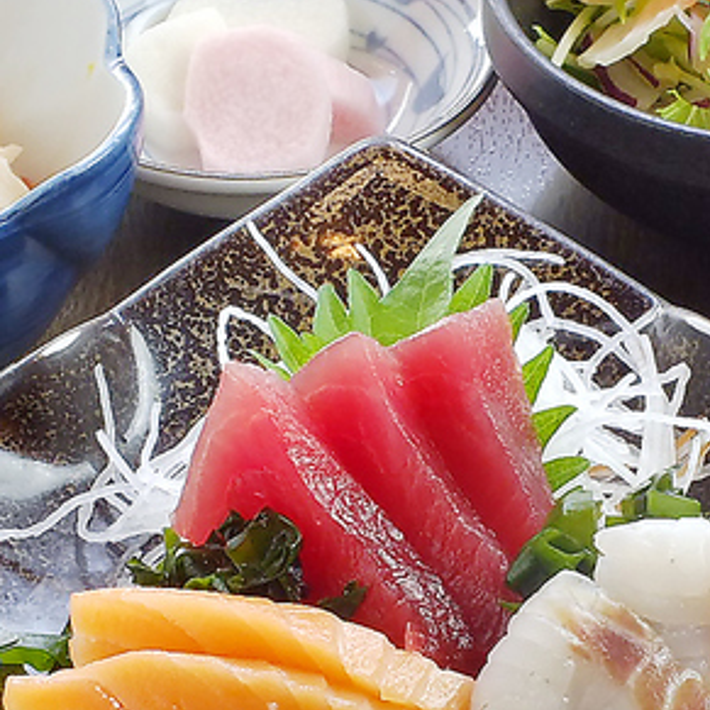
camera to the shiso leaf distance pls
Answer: 43.3 cm
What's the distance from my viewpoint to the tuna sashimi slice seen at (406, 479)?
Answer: 40.0 cm
